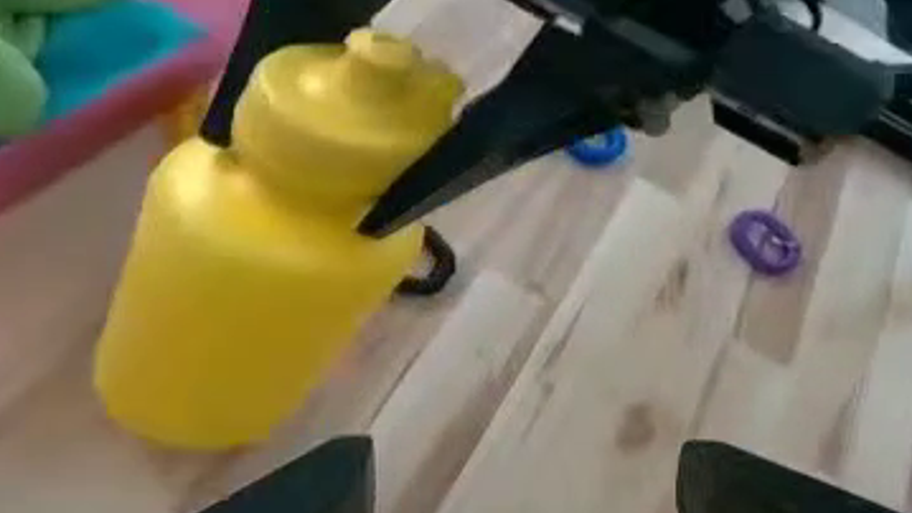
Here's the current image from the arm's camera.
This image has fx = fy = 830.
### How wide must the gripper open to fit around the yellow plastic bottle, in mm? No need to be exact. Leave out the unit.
80

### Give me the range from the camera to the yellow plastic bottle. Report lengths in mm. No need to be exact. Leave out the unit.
251

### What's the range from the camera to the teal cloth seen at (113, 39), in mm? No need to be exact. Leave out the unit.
412

